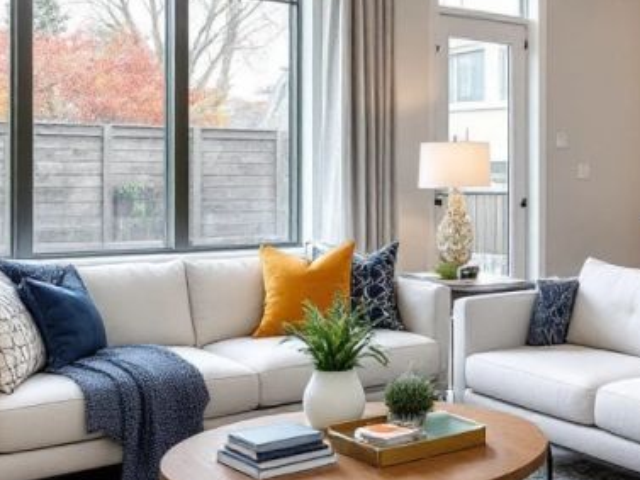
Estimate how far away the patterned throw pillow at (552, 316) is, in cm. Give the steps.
Opposite edges: (558, 278), (546, 346)
Physical size ≈ 29.7 cm
Size in pixels = √((558 − 546)² + (346 − 278)²) = 69 px
Focal length ≈ 950 px
Distance from the camera = focal length × physical size ÷ size in pixels = 950 × 29.7 ÷ 69 = 408.9 cm
